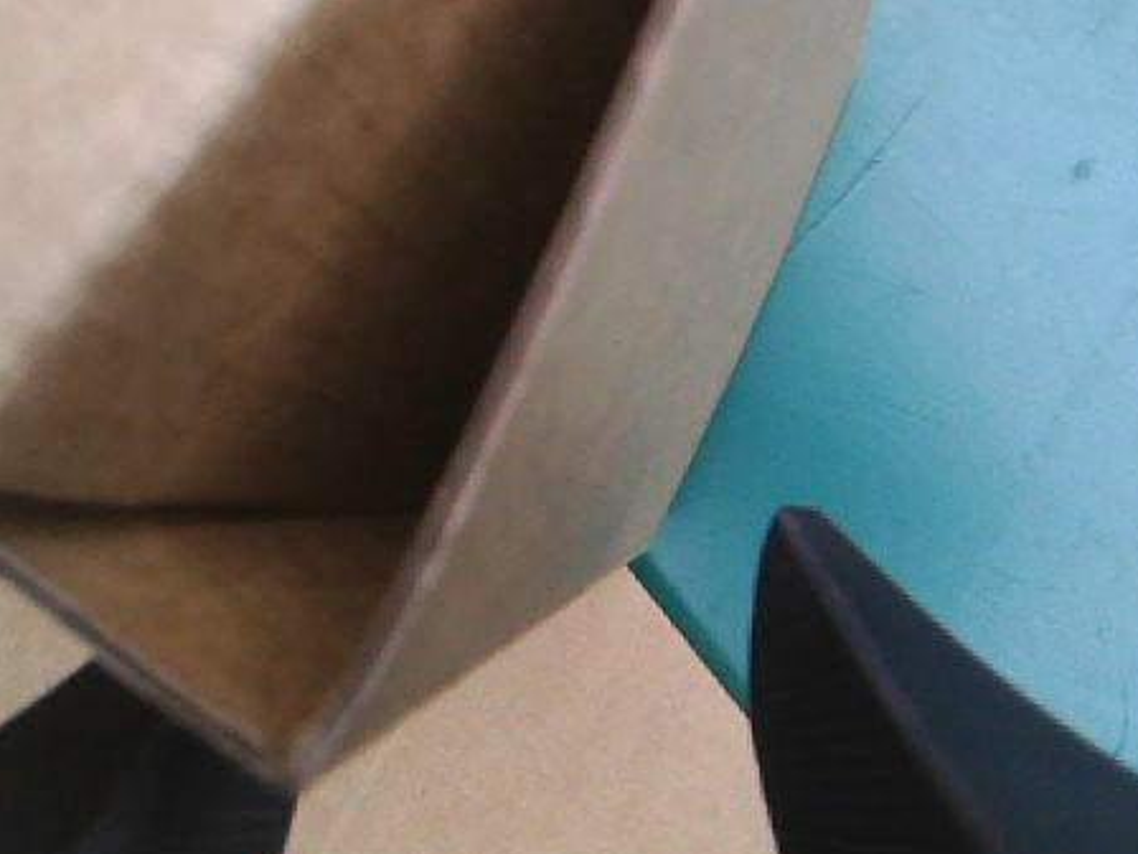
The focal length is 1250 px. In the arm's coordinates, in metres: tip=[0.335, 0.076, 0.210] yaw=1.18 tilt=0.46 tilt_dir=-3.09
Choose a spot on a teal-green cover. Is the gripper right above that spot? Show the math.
Teal-green cover: at (1085, 92)
Spot straight below the gripper: (662, 463)
Error right in the image ≈ 0.077 m
Error up in the image ≈ 0.072 m
Image right, in the arm's axes = (cos(yaw), sin(yaw)) = (cos(1.18), sin(1.18)) = (0.381, 0.925)
Image up, in the arm's axes = (-sin(yaw), cos(yaw)) = (-0.925, 0.381)
Move = error right × image right + error up × image up = 0.077 × (0.381, 0.925) + 0.072 × (-0.925, 0.381) = (-0.037, 0.099) m
New position = tip + move = (0.335, 0.076) + (-0.037, 0.099) = (0.298, 0.175) m
Length of the move = √((-0.037)² + 0.099²) = 0.106 m
Lined up (within 0.02 m)? 0.106 ≥ 0.02, so no
